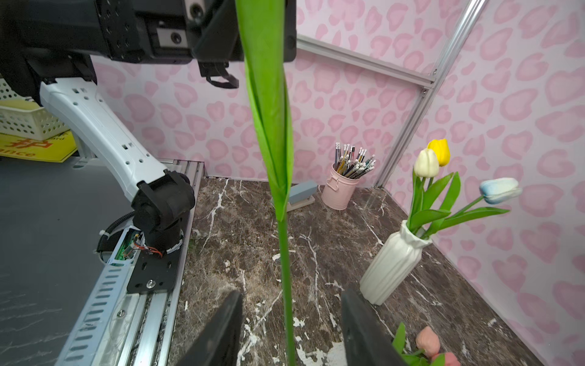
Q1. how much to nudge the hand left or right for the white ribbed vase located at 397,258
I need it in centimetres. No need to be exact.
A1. right by 19 cm

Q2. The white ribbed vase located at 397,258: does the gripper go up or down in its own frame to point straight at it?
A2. down

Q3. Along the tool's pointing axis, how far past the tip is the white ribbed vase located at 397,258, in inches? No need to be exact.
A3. 8 in

